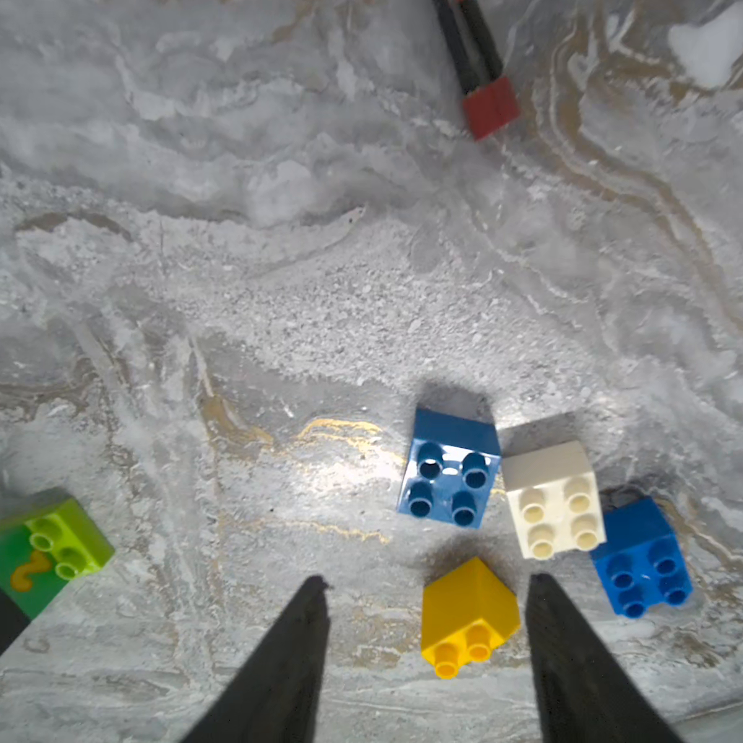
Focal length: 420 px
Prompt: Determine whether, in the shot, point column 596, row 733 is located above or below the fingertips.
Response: below

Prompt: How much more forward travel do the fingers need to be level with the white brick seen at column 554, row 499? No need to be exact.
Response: 5 cm

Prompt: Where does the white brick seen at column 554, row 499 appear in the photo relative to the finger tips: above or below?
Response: above

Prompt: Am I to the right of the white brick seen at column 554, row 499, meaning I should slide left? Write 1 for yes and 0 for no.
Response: 0

